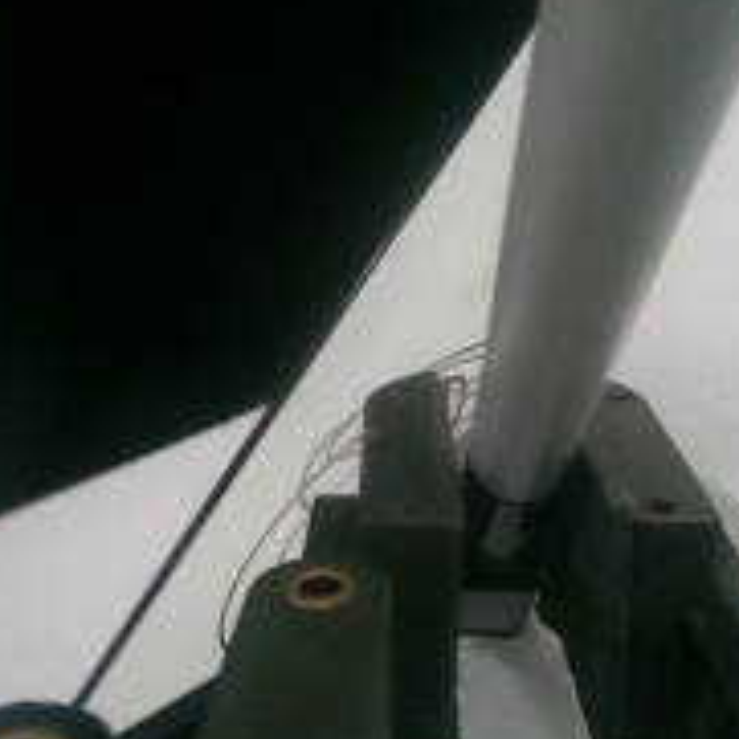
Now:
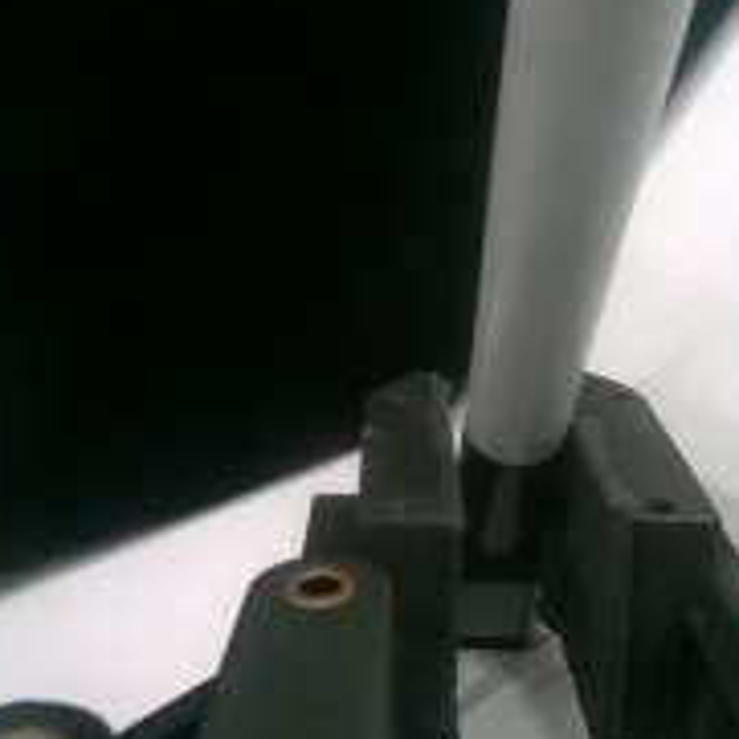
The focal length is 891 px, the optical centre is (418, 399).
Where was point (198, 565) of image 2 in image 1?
[138, 505]
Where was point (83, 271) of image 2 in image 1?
[17, 225]
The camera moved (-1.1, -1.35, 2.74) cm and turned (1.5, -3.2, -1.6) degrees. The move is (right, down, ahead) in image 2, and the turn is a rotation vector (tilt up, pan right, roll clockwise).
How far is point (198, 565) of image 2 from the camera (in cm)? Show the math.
Same point in image 1: (138, 505)
Lens distortion: small
With the camera's turn undone = (138, 505) rotated by (-1.5, 3.2, 1.6) degrees = (188, 520)
Disparity in y = 520 − 565 = -45 px
Pixels from centre = 520 − 399 = 121 px
Depth = (focal length × move down − pixels from centre × move ahead) / disparity = (891 × (-1.35) − 121 × 2.74) / (-45) = (-1202.85 − 331.54) / (-45) = -1534.39 / (-45) = 34.1 cm
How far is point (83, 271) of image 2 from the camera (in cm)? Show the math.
Same point in image 1: (17, 225)
Lens distortion: small
With the camera's turn undone = (17, 225) rotated by (-1.5, 3.2, 1.6) degrees = (82, 243)
Disparity in y = 243 − 271 = -28 px
Pixels from centre = 243 − 399 = -156 px
Depth = (focal length × move down − pixels from centre × move ahead) / disparity = (891 × (-1.35) − (-156) × 2.74) / (-28) = (-1202.85 − (-427.44)) / (-28) = -775.41 / (-28) = 27.7 cm
